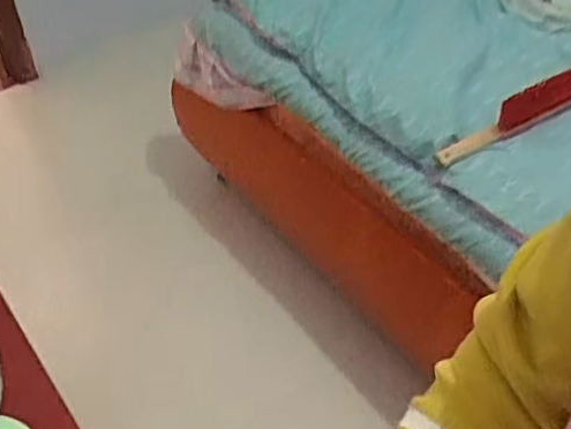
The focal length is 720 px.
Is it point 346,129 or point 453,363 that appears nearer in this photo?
point 453,363

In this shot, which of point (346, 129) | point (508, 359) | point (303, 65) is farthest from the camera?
point (303, 65)

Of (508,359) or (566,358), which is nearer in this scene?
(566,358)

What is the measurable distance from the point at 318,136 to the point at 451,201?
429 mm

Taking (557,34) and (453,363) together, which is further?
(557,34)

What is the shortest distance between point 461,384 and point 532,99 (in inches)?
42.36

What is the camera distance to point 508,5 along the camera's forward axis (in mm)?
1788

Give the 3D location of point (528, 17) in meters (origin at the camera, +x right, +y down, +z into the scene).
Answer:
(0.565, -0.455, 1.749)

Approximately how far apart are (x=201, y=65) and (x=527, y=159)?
0.971m

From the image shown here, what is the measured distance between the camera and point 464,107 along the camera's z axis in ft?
4.832

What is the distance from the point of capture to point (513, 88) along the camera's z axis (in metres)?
1.564

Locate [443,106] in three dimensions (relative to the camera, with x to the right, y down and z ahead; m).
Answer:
(0.314, -0.213, 1.478)

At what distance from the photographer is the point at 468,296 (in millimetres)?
1449

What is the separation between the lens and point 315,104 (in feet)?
5.151

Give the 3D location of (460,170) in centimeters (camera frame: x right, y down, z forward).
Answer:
(31.3, -7.8, 132.0)

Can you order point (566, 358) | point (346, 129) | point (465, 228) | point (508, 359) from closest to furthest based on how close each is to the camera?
1. point (566, 358)
2. point (508, 359)
3. point (465, 228)
4. point (346, 129)

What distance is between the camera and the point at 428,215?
1.328 m

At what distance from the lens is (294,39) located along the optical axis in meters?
1.658

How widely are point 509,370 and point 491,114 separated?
112.6 cm

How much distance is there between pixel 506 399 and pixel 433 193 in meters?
0.945

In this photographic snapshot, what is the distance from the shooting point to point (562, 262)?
36.0 cm

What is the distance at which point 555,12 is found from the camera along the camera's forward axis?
1.757 meters

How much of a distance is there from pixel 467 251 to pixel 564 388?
95.5cm
